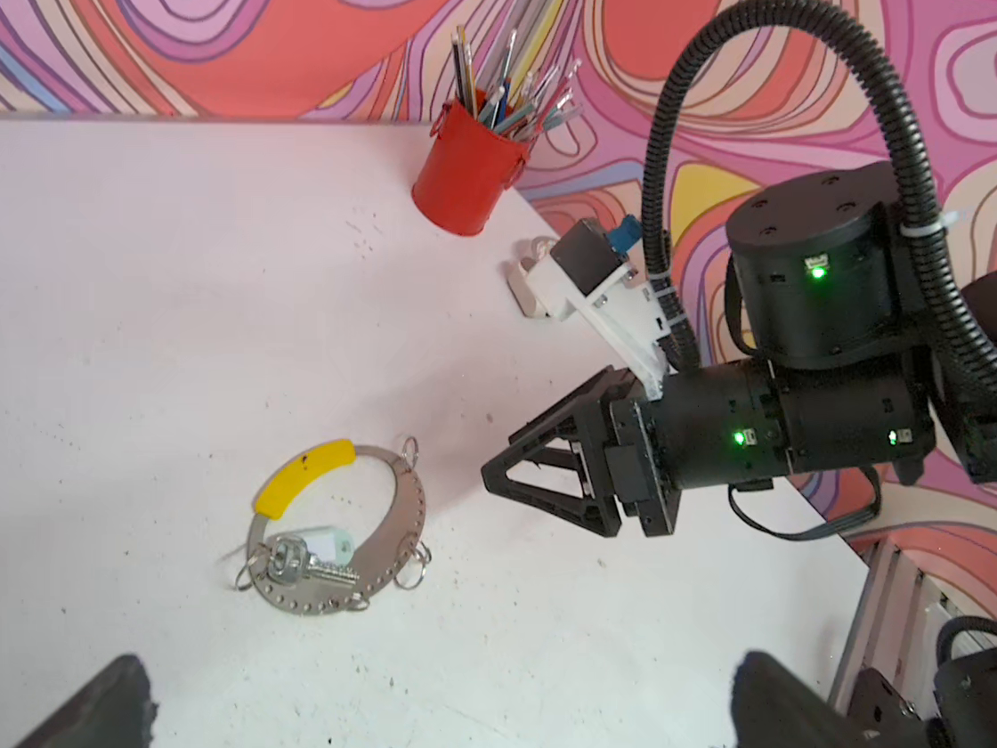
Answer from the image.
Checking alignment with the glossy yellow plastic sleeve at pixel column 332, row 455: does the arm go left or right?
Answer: left
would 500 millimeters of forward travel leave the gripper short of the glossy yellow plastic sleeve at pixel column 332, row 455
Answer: no
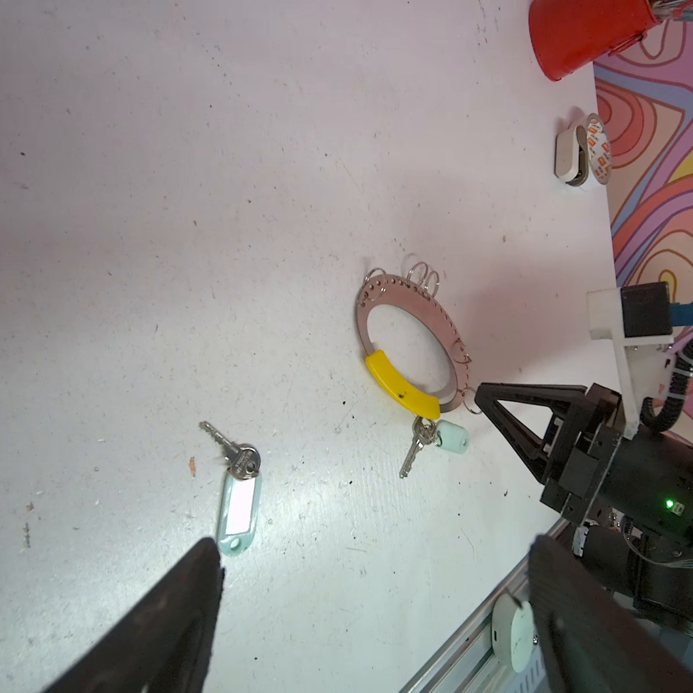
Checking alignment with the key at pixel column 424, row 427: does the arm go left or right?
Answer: right
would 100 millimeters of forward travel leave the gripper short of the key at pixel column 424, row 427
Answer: yes
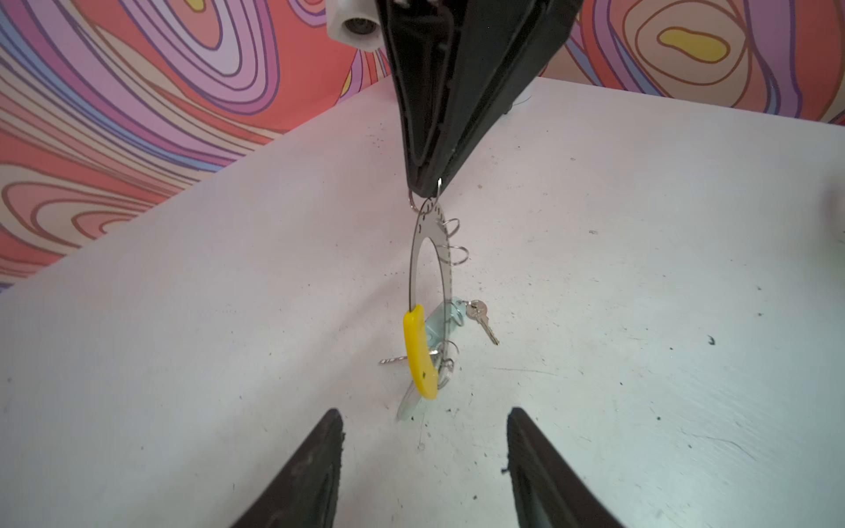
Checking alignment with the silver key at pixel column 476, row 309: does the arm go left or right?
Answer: right
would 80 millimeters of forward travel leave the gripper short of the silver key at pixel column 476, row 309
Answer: yes
